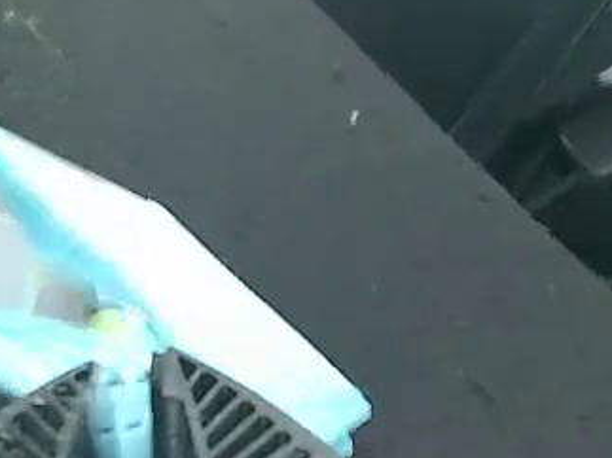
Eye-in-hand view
### depth of the spot at pixel x=419, y=197
17.7 inches

### Give me the depth of the spot at pixel x=415, y=40.
28.8 inches

### The spot at pixel x=395, y=10 or the spot at pixel x=351, y=222, farther from camera?
The spot at pixel x=395, y=10

### which one is more distant the spot at pixel x=423, y=6 or the spot at pixel x=578, y=369
The spot at pixel x=423, y=6

### For this image, determine the depth of the spot at pixel x=368, y=14.
29.4 inches

### Distance, the spot at pixel x=351, y=222 to the spot at pixel x=368, y=14?
14.8 inches

